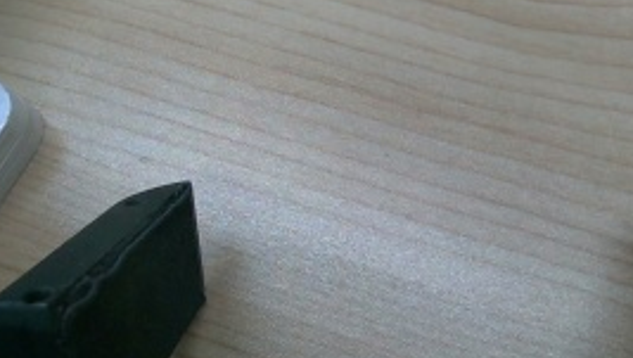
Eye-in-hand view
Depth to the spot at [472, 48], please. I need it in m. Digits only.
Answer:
0.115
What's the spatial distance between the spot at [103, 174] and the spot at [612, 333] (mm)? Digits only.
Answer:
107
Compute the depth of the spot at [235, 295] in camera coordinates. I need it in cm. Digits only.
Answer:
10.2
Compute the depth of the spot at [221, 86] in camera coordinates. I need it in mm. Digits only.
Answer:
120
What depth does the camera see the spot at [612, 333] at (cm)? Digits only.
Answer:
8.9
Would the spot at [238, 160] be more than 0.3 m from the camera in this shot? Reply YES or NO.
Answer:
NO.
